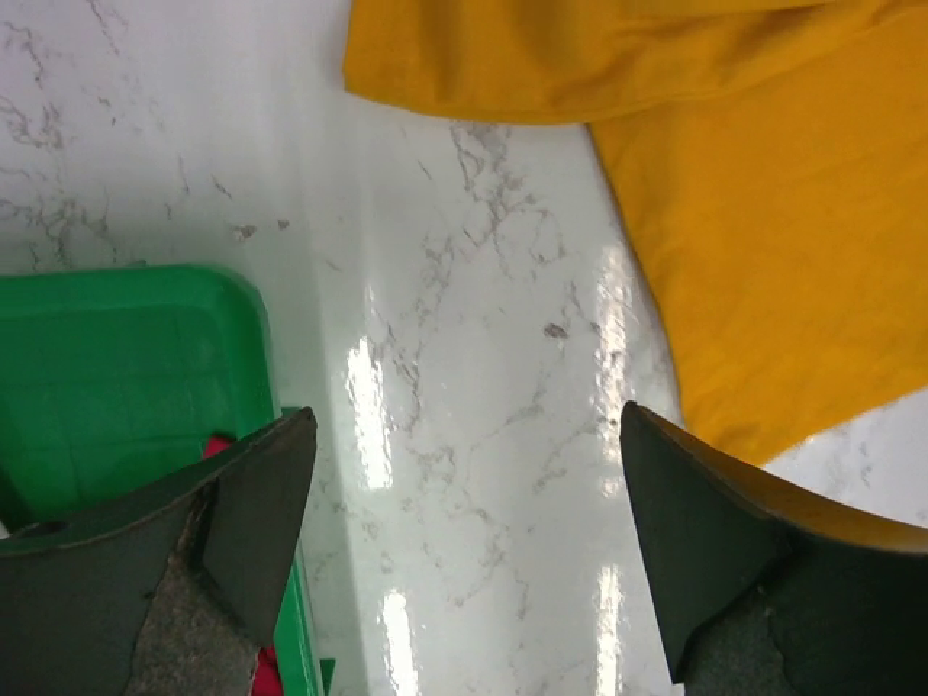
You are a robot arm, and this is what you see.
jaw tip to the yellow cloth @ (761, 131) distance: 16.3 centimeters
